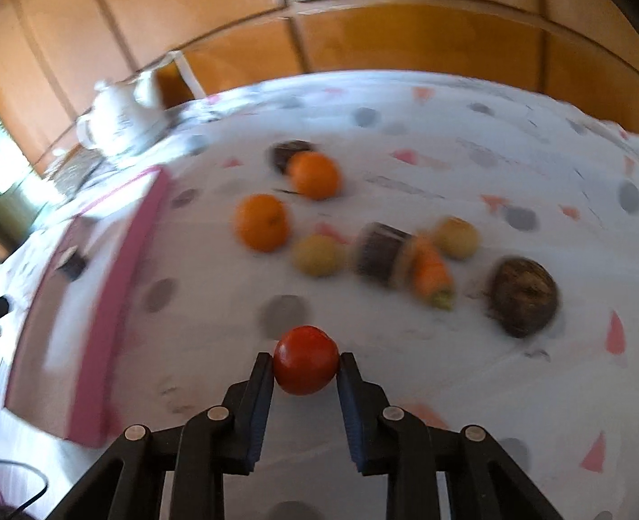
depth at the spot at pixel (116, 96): 13.3 in
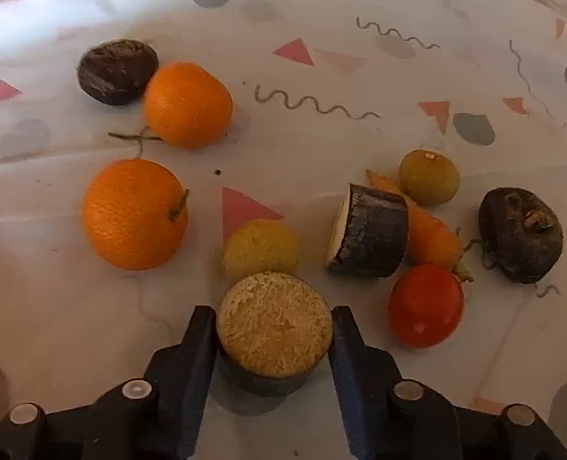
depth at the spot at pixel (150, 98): 5.8 in
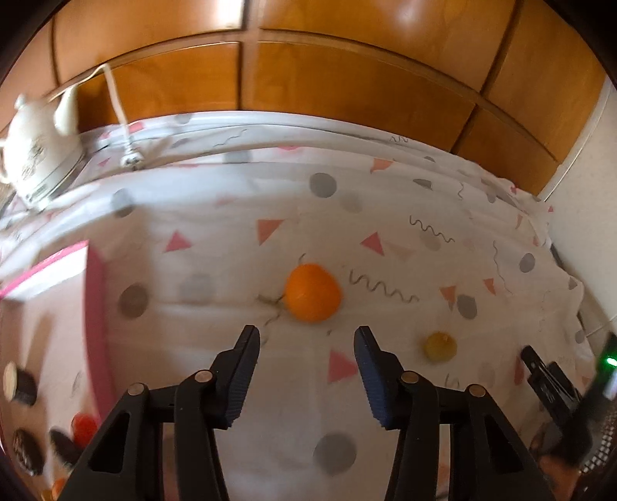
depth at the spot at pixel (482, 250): 9.6 in
